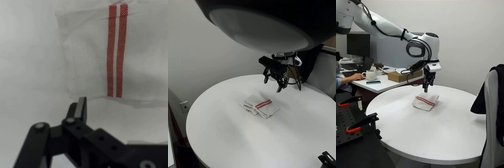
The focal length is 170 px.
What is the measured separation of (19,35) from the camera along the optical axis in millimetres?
252

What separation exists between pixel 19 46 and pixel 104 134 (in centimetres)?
20.8

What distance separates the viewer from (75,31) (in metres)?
0.26

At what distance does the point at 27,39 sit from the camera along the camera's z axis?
25.4 cm

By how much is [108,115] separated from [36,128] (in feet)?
0.67

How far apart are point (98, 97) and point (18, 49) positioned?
14.0 cm

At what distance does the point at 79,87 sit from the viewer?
0.913 ft

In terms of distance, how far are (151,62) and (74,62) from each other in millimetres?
124

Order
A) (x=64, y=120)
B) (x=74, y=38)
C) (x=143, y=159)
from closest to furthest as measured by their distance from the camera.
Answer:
(x=143, y=159) < (x=64, y=120) < (x=74, y=38)

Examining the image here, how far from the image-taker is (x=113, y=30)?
0.833ft

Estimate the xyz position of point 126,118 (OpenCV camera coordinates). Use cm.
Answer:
(7.5, 6.2, 29.8)

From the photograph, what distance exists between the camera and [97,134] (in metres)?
0.09

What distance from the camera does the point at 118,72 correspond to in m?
0.27

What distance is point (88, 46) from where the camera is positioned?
0.26m

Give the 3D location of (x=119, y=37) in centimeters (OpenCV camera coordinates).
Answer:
(5.4, -7.0, 25.6)

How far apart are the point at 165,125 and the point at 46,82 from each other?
0.758 feet

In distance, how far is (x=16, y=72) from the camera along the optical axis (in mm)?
265

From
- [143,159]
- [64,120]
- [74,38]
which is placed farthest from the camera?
[74,38]

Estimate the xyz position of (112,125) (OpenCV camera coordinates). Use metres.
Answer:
(0.050, 0.074, 0.300)

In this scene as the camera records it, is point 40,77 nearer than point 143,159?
No

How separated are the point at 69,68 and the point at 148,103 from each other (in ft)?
0.49

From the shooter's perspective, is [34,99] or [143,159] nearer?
[143,159]
